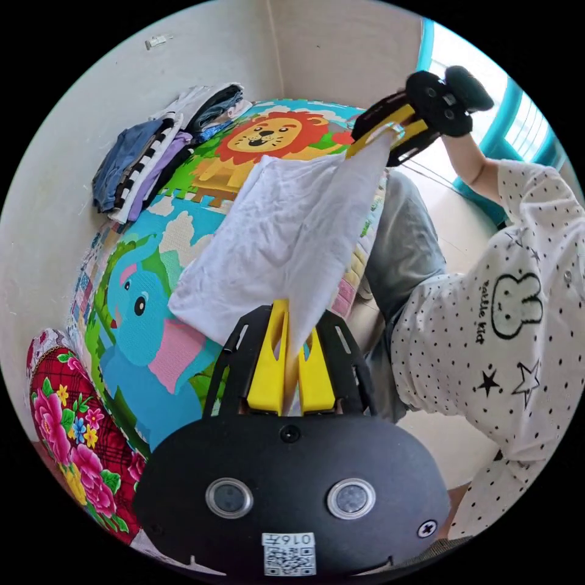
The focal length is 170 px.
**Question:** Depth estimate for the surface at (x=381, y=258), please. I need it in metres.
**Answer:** 0.329 metres

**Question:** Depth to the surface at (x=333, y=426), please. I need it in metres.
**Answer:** 0.046 metres

